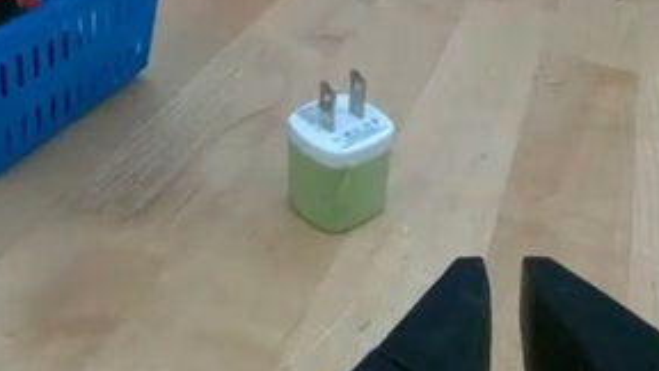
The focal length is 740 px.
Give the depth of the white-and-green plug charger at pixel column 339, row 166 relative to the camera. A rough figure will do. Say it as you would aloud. Two hundred thirty-four millimetres.
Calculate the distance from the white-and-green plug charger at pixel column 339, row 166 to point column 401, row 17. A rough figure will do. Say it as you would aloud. One hundred seventy-four millimetres.
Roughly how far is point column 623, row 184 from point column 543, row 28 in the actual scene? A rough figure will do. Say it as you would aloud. One hundred thirty-two millimetres.
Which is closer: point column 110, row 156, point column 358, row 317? Point column 358, row 317.
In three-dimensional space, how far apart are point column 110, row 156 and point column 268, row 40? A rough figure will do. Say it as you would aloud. One hundred eight millimetres.
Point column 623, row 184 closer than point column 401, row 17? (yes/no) Yes.
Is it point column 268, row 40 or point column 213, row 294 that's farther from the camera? Point column 268, row 40.
